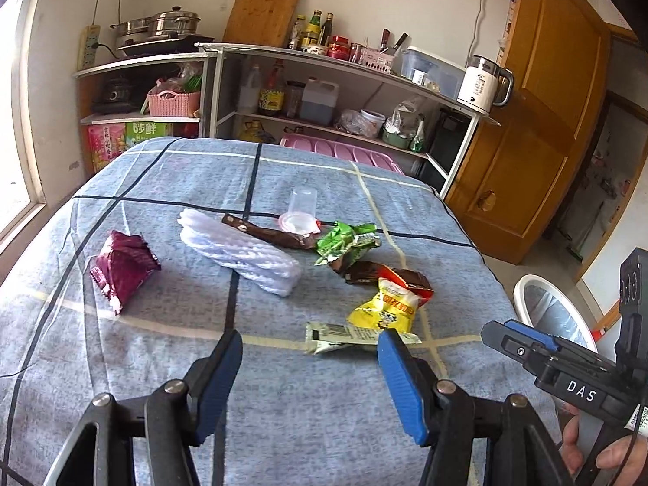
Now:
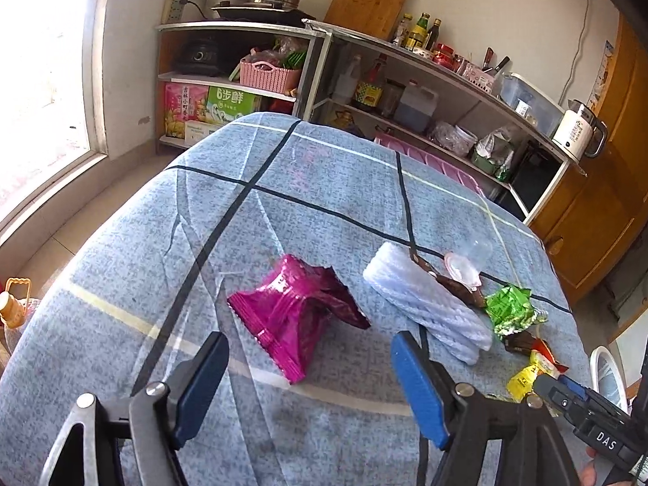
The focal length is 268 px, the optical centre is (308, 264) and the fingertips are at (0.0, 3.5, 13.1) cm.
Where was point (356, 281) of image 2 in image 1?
[180, 246]
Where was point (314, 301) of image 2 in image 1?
[121, 254]
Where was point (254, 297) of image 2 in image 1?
[97, 264]
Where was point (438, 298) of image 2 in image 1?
[231, 241]
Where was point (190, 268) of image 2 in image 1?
[72, 257]
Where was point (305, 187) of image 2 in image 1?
[161, 190]
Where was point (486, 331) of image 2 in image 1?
[285, 260]
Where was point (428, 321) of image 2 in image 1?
[233, 263]
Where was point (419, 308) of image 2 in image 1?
[220, 253]
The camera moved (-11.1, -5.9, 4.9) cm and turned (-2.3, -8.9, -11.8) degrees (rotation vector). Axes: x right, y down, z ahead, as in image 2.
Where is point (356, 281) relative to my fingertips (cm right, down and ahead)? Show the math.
In image 1: (180, 246)
Lens distortion: too large to triangulate
Estimated depth ≈ 19.4 cm
Right of the camera = (x − centre x) × depth ÷ focal length = (356 − 308) × 19.4 ÷ 268 = 3.5 cm
Down from the camera = (y − centre y) × depth ÷ focal length = (281 − 264) × 19.4 ÷ 268 = 1.2 cm
Offset = (right, down, depth) − fingertips = (3.5, 1.2, 19.4) − (0.0, 3.5, 13.1) = (3.5, -2.3, 6.3) cm
Between the fingers? no
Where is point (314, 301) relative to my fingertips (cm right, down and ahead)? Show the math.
In image 1: (121, 254)
Lens distortion: too large to triangulate
Estimated depth ≈ 13.4 cm
Right of the camera = (x − centre x) × depth ÷ focal length = (314 − 308) × 13.4 ÷ 268 = 0.3 cm
Down from the camera = (y − centre y) × depth ÷ focal length = (301 − 264) × 13.4 ÷ 268 = 1.9 cm
Offset = (right, down, depth) − fingertips = (0.3, 1.9, 13.4) − (0.0, 3.5, 13.1) = (0.3, -1.6, 0.3) cm
Between the fingers? maybe
